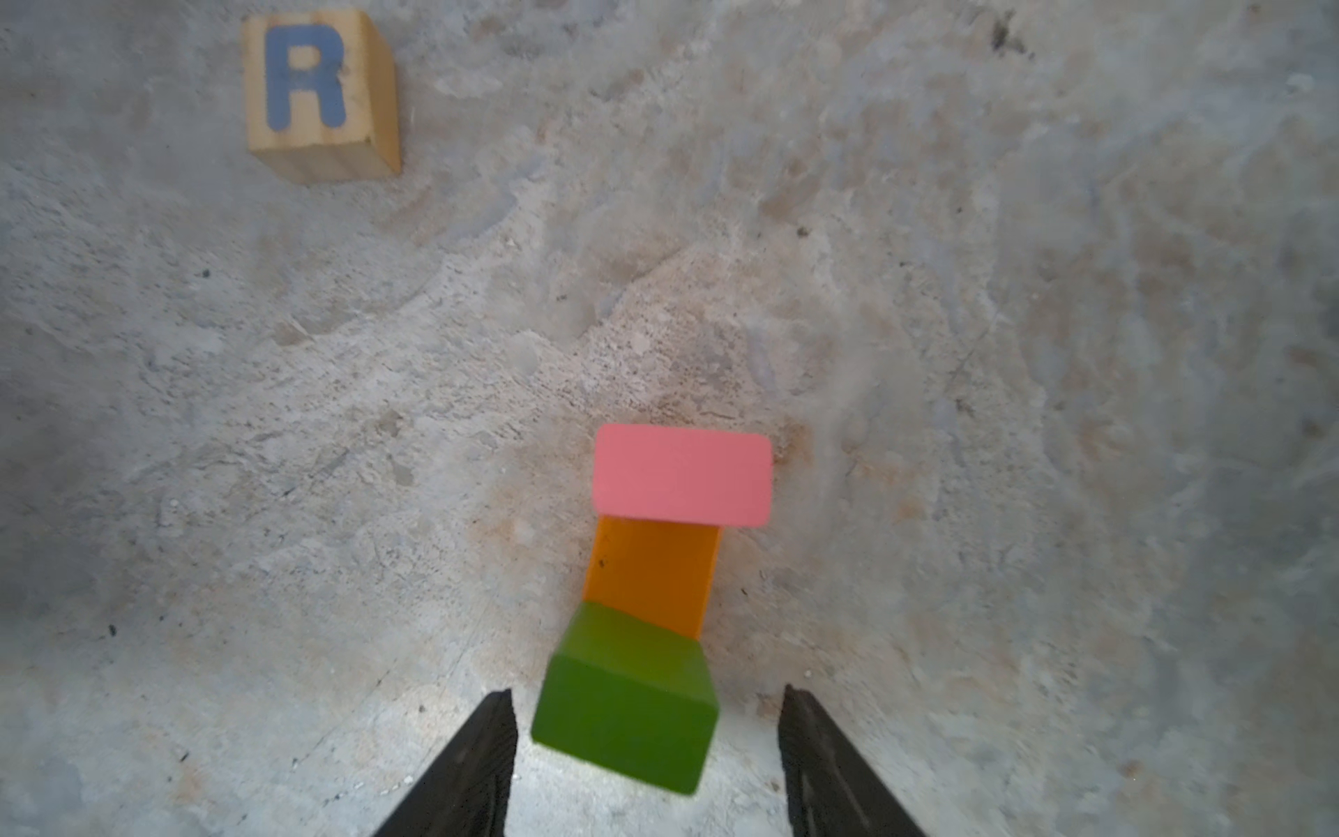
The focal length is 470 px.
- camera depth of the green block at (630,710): 7.6 cm
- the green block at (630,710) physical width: 2.8 cm
